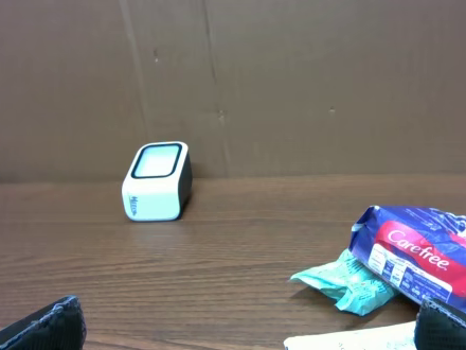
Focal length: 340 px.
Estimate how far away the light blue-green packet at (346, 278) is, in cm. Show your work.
Real size ~ 4.8 cm
Edge pixels: (334, 300), (358, 260)
Size in the image = sqrt((358 - 334)**2 + (300 - 260)**2) = 47 px
Distance = focal length * real size / size in the image = 340 * 4.8 / 47 = 34.7 cm
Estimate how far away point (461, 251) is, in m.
0.264
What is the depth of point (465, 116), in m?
0.551
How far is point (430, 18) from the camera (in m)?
0.504
